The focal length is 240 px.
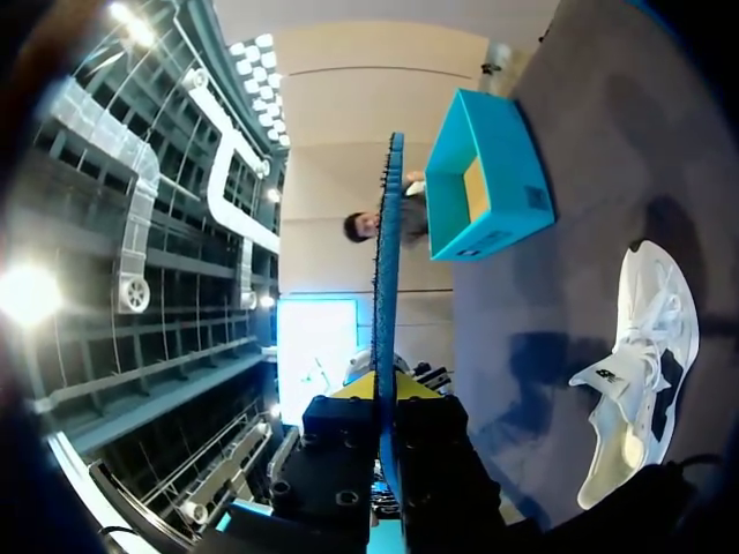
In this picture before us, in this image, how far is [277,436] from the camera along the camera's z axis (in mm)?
5545

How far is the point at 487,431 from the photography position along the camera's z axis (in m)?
0.561

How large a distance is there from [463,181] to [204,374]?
6013 millimetres

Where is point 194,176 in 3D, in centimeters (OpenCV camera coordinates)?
(-418.6, -235.4, 368.4)

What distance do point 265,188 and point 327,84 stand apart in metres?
4.871

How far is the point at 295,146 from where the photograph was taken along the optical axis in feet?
6.644

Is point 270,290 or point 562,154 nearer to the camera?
point 562,154

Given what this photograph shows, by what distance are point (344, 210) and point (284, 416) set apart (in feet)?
5.920

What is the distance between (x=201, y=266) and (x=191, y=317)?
1203mm

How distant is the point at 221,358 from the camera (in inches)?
194.57

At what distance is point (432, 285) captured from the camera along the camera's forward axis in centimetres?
205.8

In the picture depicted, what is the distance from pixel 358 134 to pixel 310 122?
485 millimetres

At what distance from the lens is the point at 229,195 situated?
4628mm

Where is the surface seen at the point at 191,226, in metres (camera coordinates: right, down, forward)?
(-4.090, -1.194, 3.782)

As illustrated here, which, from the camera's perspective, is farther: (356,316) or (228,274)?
(228,274)

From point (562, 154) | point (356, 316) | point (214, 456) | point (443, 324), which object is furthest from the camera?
point (214, 456)

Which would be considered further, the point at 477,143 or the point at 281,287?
the point at 281,287

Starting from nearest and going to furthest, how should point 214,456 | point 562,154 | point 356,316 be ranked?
point 562,154, point 356,316, point 214,456

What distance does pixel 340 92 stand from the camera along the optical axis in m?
1.544

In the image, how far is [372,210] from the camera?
6.630 feet

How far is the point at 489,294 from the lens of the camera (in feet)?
2.046

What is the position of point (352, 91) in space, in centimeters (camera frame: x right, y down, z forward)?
(-28.0, -160.3, 155.2)

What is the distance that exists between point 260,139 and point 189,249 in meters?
3.247
